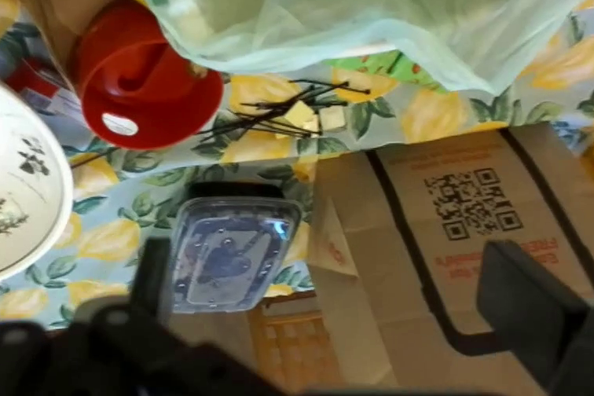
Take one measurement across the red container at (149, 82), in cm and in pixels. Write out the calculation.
Physical size ≈ 13.0 cm
Edges: (80, 36), (192, 135)
Apparent size = √((192 − 80)² + (135 − 36)²) = 149 px
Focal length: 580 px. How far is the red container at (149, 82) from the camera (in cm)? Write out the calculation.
Depth = focal length × physical size / apparent size = 580 × 13.0 / 149 = 50.6 cm
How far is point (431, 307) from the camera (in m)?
0.56
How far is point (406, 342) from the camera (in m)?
0.54
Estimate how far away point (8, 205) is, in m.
0.61
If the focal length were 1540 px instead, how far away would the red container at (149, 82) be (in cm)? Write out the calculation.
Depth = focal length × physical size / apparent size = 1540 × 13.0 / 149 = 134.4 cm
